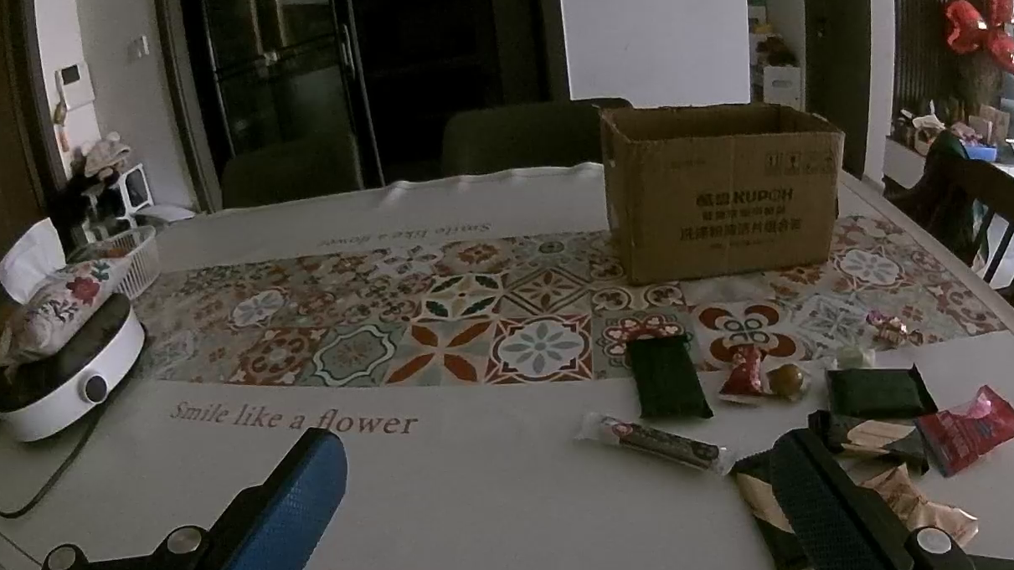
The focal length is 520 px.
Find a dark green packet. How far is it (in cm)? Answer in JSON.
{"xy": [659, 361], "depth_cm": 39.9}
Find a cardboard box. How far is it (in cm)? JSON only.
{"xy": [711, 191], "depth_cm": 46.0}
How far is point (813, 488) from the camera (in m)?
0.085
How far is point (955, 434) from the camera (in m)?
0.267
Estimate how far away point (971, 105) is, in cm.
198.9
